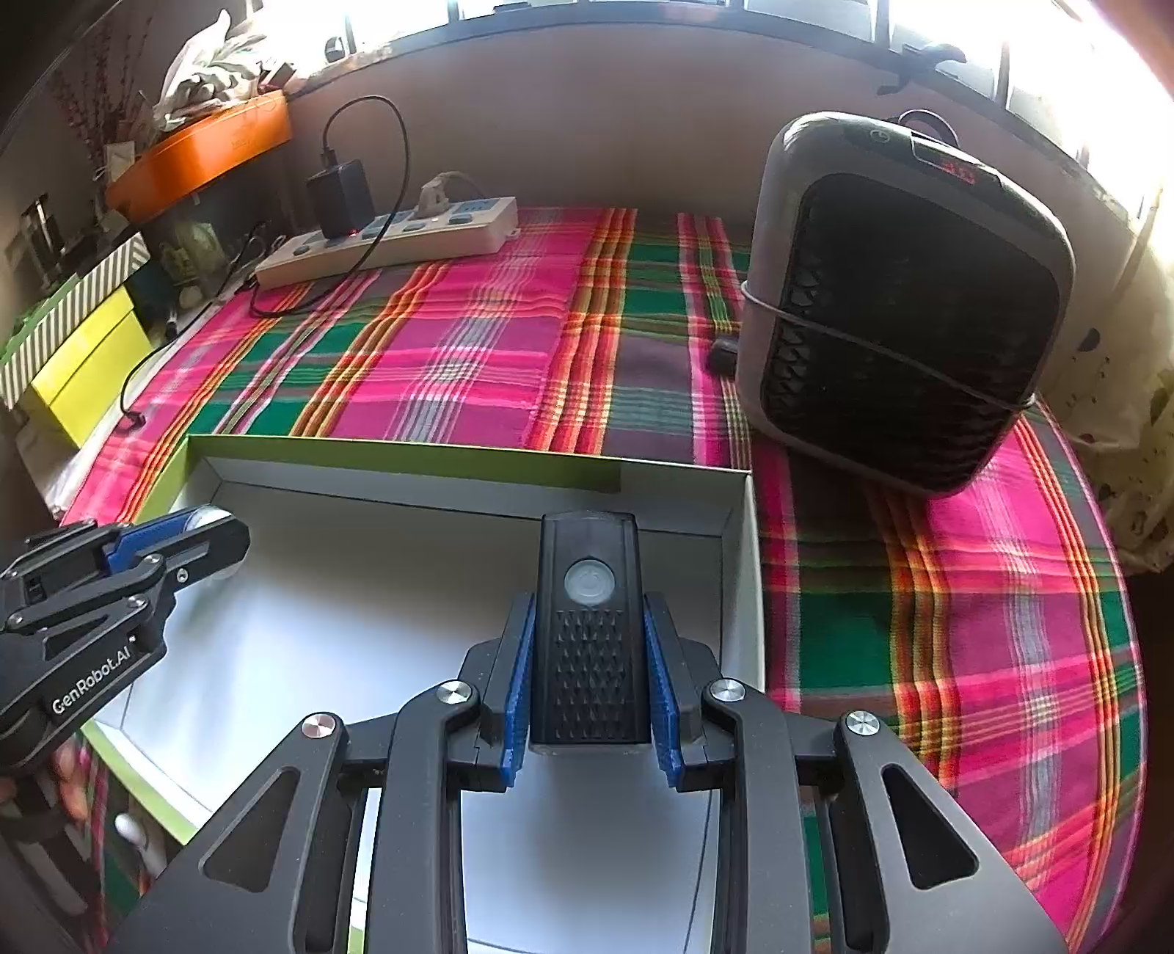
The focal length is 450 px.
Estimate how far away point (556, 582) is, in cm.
11.1
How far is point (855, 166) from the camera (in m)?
0.083
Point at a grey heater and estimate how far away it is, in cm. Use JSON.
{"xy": [903, 294], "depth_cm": 9.9}
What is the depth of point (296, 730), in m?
0.060
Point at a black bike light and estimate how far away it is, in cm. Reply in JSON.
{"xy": [591, 624], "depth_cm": 10.3}
